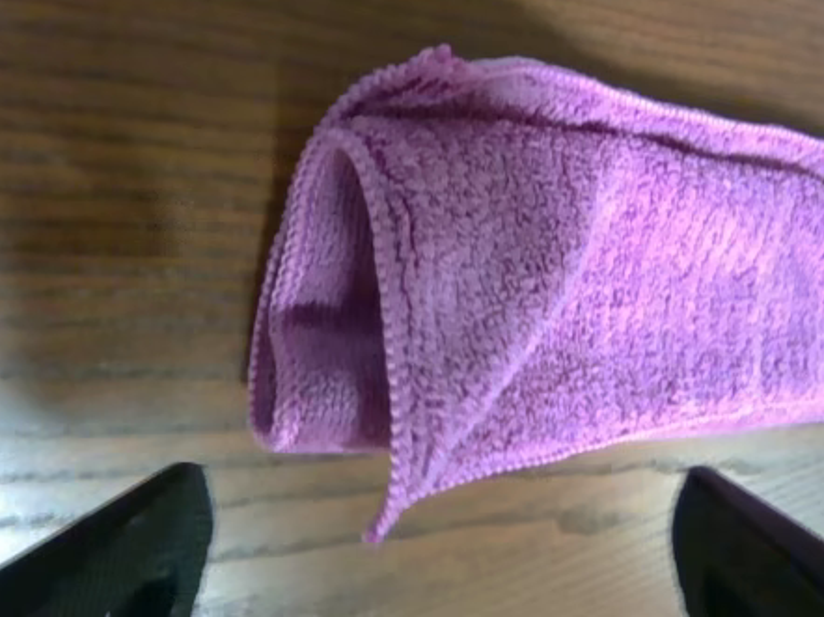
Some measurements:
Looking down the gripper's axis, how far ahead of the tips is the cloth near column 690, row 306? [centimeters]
9.5 centimeters.
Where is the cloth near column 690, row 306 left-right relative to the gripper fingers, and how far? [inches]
About 3.1 inches right.
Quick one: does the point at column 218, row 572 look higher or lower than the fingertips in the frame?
In the frame, the point at column 218, row 572 appears lower than the fingertips.
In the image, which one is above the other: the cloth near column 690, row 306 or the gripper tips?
In the image, the cloth near column 690, row 306 is above the gripper tips.
